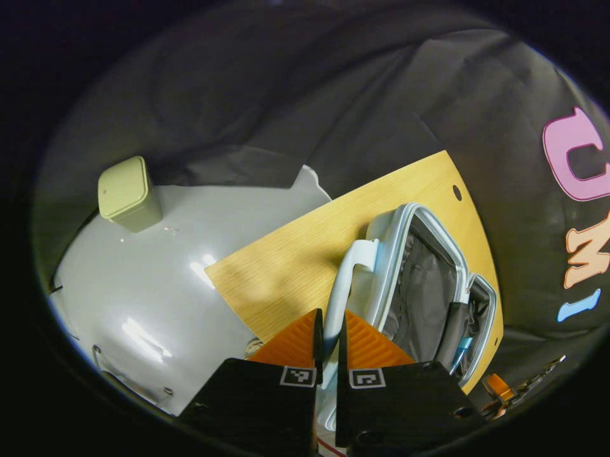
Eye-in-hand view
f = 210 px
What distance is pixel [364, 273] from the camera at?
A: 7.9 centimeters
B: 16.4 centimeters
B: 16.4 centimeters
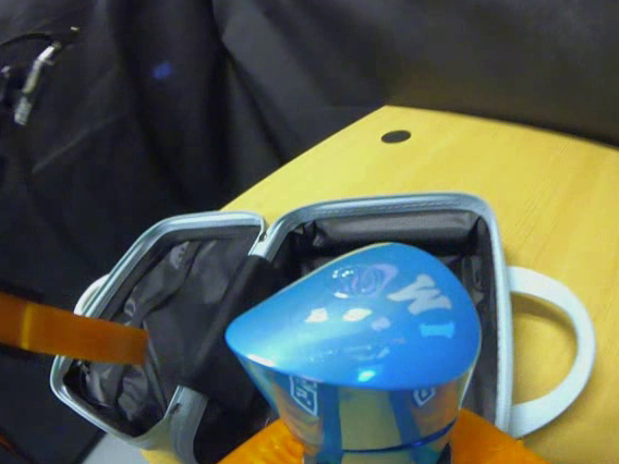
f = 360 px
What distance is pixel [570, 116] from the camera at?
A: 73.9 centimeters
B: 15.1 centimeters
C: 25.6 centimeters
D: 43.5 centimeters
D: 43.5 centimeters
